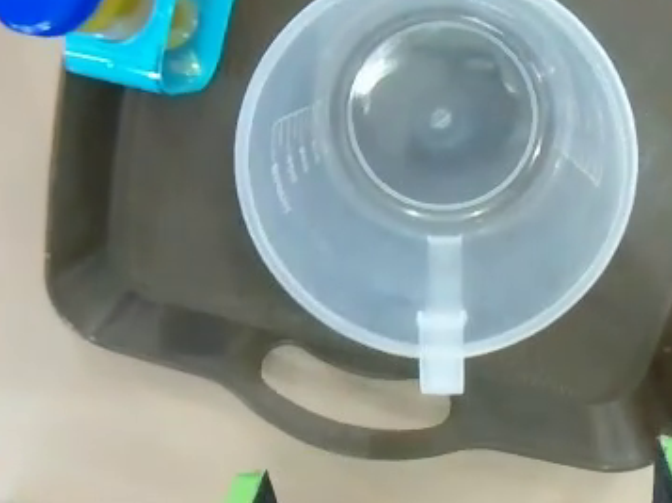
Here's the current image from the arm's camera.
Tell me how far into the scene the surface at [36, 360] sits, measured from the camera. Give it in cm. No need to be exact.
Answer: Roughly 34 cm.
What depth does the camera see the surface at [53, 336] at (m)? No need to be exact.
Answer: Roughly 0.33 m.
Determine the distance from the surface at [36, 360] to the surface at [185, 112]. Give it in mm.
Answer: Roughly 161 mm.
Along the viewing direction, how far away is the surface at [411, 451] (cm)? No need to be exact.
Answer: Roughly 28 cm.
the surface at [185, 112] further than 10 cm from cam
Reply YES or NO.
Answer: YES.
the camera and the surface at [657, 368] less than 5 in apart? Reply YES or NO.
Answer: NO.
